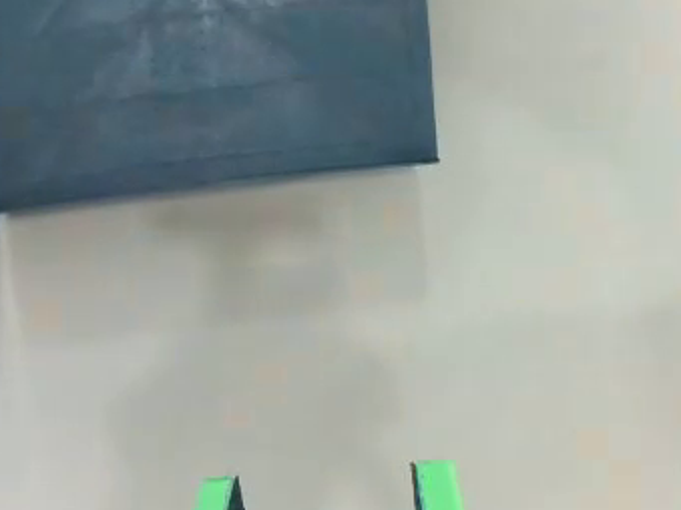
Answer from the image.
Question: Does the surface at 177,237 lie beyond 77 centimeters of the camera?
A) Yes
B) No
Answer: B)

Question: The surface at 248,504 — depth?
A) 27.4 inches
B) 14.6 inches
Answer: B)

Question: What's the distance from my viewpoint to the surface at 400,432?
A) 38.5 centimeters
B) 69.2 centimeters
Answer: A)

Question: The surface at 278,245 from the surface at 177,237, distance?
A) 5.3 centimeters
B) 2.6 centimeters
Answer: A)

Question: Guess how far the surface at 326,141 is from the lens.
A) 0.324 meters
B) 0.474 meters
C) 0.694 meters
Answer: A)

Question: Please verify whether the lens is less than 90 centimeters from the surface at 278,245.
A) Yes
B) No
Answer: A)

